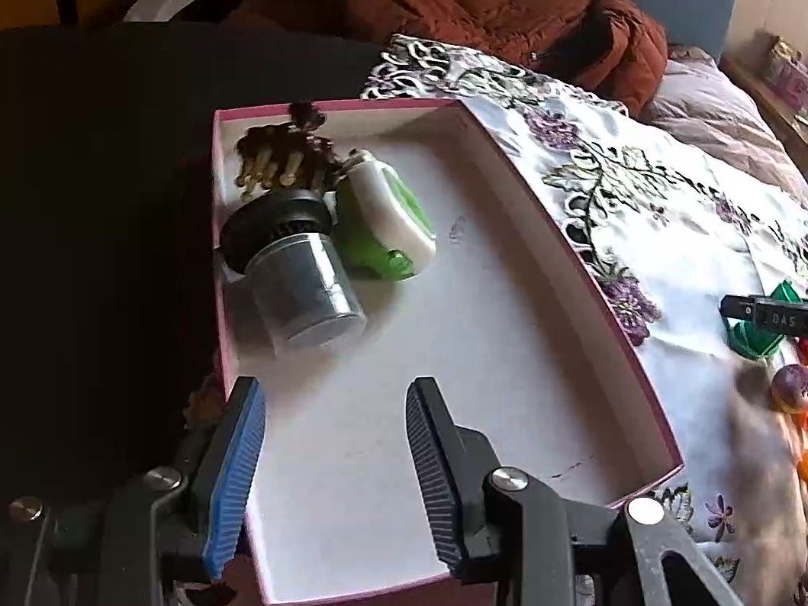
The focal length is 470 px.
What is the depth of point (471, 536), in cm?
6.7
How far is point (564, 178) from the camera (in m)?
0.348
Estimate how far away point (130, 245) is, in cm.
25.7
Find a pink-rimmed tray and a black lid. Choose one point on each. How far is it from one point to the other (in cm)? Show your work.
Pink-rimmed tray: at (507, 318), depth ~ 24.1 cm
Black lid: at (275, 215), depth ~ 20.9 cm
Difference in the image plane ~ 13.1 cm
Depth difference = 24.1 - 20.9 = 3.2 cm
Distance = sqrt(difference in the image plane**2 + depth difference**2) = sqrt(13.1**2 + 3.2**2) = 13.5 cm
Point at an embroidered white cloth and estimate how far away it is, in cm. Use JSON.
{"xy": [669, 229], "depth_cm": 32.6}
